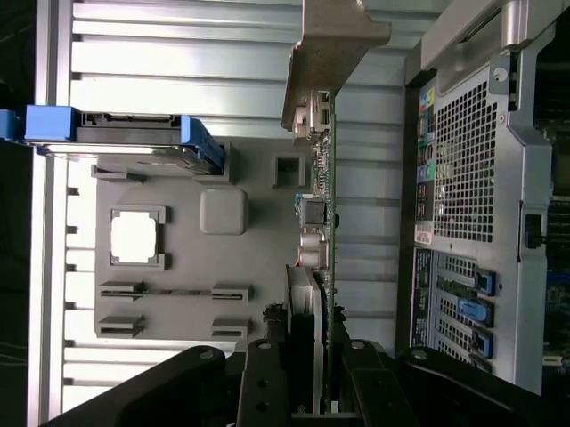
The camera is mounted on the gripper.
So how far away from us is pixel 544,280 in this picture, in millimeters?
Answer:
201 millimeters
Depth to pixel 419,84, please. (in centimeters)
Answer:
34.0 centimeters
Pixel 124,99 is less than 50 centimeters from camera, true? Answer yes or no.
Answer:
yes
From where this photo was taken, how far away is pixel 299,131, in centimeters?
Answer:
15.8 centimeters
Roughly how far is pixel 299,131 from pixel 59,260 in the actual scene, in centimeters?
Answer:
32.9 centimeters
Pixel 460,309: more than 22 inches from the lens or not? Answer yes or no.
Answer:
no
